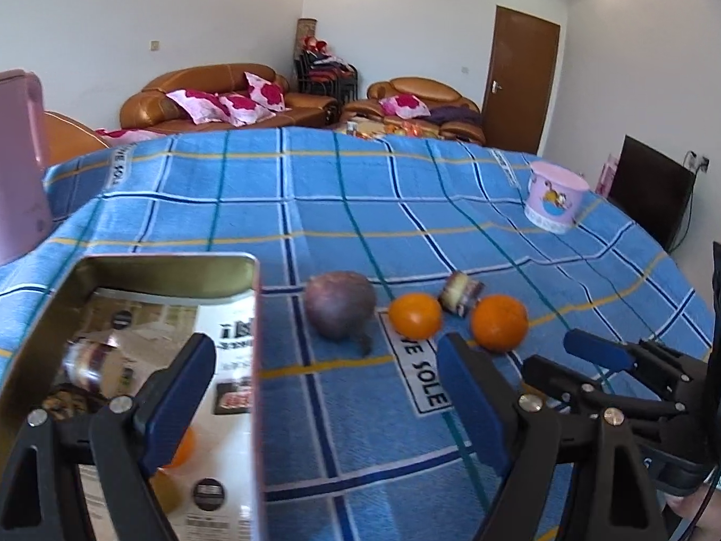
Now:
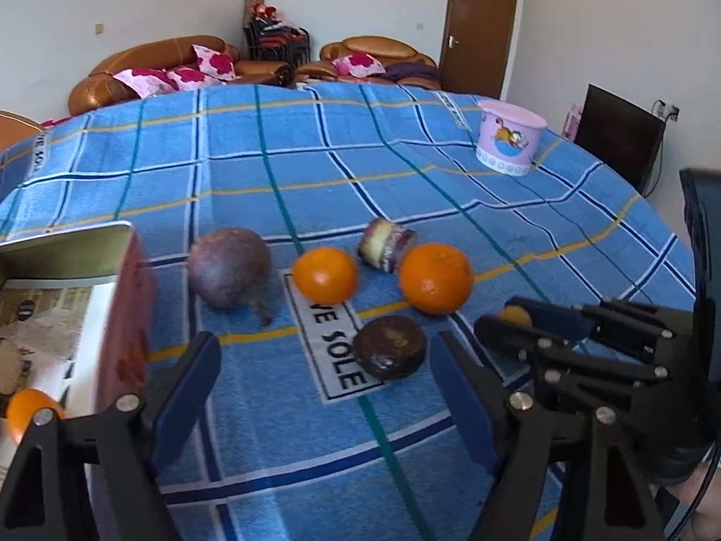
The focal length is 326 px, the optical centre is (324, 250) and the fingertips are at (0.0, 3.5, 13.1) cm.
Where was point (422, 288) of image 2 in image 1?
[490, 331]
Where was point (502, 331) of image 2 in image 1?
[549, 372]
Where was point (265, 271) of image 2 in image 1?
[373, 309]
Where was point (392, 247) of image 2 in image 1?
[468, 296]
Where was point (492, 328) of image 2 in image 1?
[540, 367]
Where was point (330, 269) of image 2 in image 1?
[422, 311]
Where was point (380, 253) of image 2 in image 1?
[458, 300]
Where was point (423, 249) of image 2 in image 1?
[492, 299]
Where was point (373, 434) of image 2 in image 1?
[454, 441]
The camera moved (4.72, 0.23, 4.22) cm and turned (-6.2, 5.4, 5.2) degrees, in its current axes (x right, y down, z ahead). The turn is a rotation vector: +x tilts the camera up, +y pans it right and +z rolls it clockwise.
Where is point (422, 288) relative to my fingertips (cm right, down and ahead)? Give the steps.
Same point in image 1: (490, 331)
Lens distortion: too large to triangulate
Estimated depth ≈ 18.0 cm
Right of the camera ≈ 5.6 cm
Down from the camera ≈ 2.2 cm
From the fingertips = (right, down, depth) − fingertips = (5.6, 2.2, 18.0) − (0.0, 3.5, 13.1) = (5.6, -1.3, 4.9) cm
Would the fingertips close on that exact spot? no
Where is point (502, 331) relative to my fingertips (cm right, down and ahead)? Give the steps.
Same point in image 1: (549, 372)
Lens distortion: too large to triangulate
Estimated depth ≈ 14.6 cm
Right of the camera ≈ 9.2 cm
Down from the camera ≈ 4.2 cm
From the fingertips = (right, down, depth) − fingertips = (9.2, 4.2, 14.6) − (0.0, 3.5, 13.1) = (9.2, 0.7, 1.5) cm
Would the fingertips close on that exact spot? no
